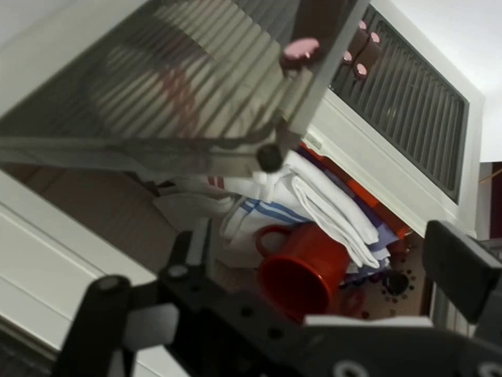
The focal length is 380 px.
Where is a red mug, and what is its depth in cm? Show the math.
Pixel: (301, 273)
Opposite edges: (258, 275), (346, 268)
Size in pixels = √((346 - 258)² + (275 - 268)²) = 88 px
Physical size ≈ 9.9 cm
Depth = focal length × physical size / size in pixels = 380 × 9.9 / 88 = 42.8 cm
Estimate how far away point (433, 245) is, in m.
0.15
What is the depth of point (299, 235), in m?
0.45
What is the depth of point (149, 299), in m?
0.11
